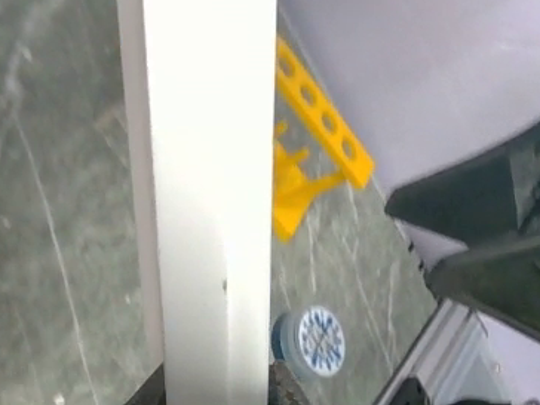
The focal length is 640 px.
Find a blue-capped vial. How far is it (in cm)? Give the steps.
Position in the image: (309, 341)
Edges: (308, 307), (308, 380)
Span in pixels = 380 − 307 = 73 px
True span ≈ 6.1 cm
Distance from the camera = focal length × true span / span in pixels = 640 × 6.1 / 73 = 53.5 cm
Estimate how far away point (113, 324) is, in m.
0.49
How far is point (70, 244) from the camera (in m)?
0.48
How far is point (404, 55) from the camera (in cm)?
73.9
